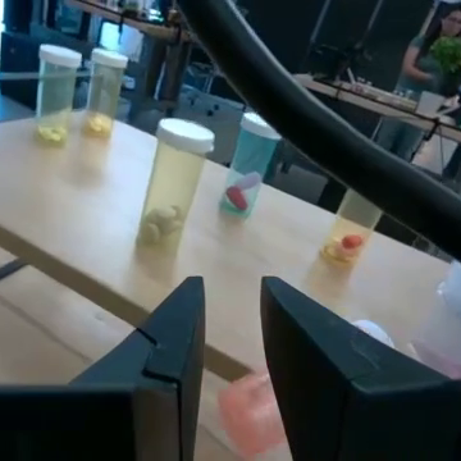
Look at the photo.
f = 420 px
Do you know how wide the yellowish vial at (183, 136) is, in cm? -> 2.3
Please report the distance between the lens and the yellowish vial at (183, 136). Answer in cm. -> 18.4
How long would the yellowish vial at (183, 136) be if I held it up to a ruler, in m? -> 0.065
